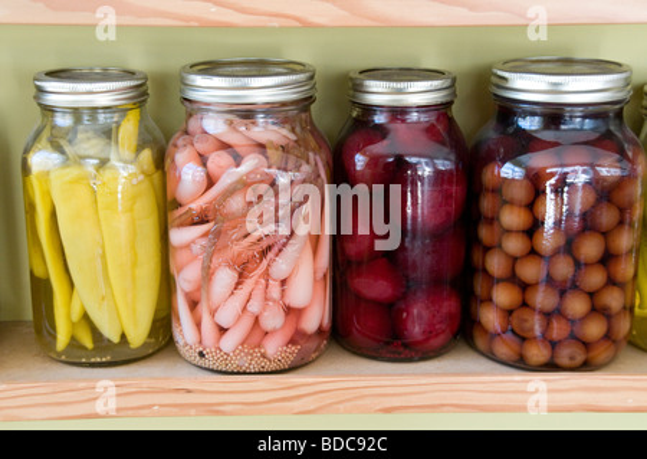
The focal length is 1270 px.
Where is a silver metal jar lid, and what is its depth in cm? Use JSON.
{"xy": [561, 79], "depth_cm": 78.0}
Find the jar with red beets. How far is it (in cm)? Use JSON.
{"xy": [414, 209], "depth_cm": 80.7}
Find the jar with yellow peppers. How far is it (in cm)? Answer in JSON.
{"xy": [95, 217], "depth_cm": 80.2}
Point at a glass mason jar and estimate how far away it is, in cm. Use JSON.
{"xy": [248, 217], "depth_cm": 79.0}
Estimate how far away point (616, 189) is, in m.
0.79
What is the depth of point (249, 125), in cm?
79.5
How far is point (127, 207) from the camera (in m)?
0.81
